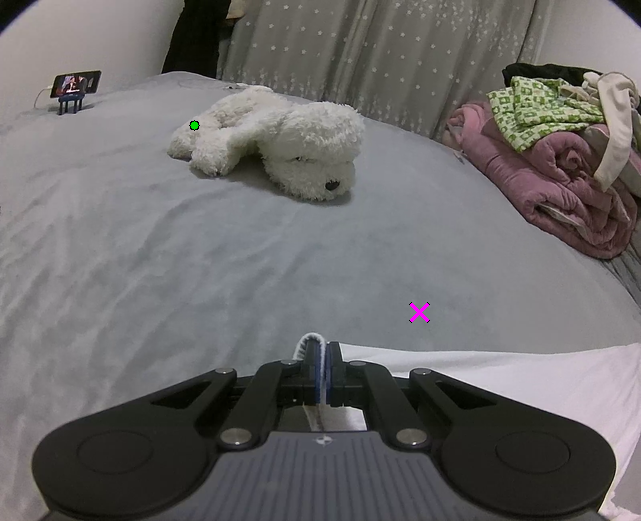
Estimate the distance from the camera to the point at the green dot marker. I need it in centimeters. 36.1 cm.
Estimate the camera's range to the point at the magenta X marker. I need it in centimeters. 24.0 cm.
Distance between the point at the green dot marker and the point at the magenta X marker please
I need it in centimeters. 38.2 cm.
